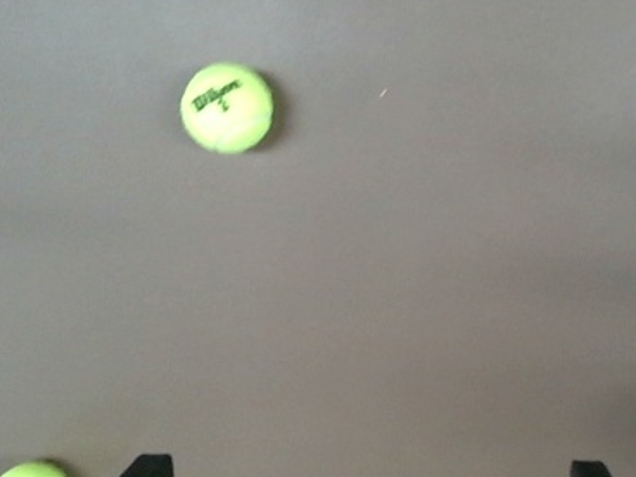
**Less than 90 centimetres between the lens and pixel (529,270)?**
Yes.

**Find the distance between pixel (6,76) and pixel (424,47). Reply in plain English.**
~35.4 centimetres

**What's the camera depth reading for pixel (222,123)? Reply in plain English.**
Looks like 52.1 centimetres.

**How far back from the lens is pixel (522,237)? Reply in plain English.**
About 56.2 centimetres from the camera.

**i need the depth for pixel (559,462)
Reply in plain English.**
Somewhere near 60.4 centimetres.

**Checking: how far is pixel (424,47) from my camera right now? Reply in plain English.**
Looks like 54.0 centimetres.

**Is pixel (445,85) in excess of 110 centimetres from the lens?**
No.

